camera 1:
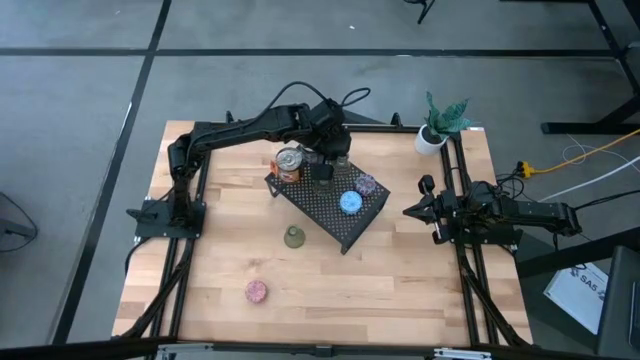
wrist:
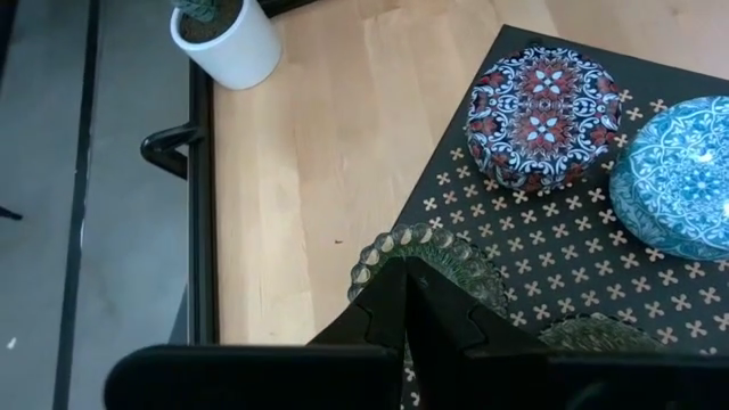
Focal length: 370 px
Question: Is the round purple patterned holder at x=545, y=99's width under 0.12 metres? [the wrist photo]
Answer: yes

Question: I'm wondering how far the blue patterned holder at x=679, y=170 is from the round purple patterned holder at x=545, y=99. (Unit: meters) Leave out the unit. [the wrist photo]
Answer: 0.056

